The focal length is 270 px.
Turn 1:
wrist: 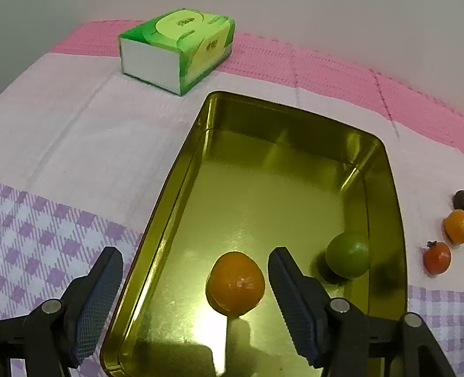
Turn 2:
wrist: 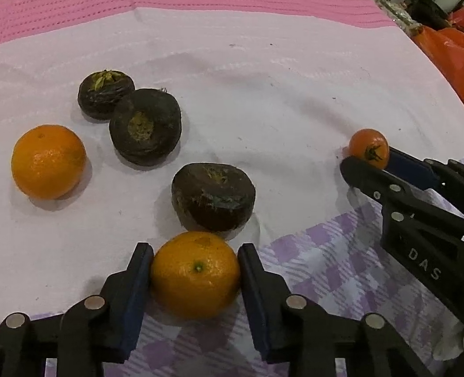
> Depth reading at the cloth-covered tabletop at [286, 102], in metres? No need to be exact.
Approx. 0.20 meters.
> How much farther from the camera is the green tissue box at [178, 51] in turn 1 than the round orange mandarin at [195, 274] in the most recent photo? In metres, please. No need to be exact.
0.16 meters.
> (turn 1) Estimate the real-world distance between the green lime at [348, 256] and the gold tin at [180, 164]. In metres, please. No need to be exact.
Approx. 0.14 meters.
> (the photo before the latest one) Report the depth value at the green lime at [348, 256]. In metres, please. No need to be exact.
Approx. 0.18 meters.
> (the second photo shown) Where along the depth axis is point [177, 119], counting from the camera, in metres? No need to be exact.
Approx. 0.14 meters.
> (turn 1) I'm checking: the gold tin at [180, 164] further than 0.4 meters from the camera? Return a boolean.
False
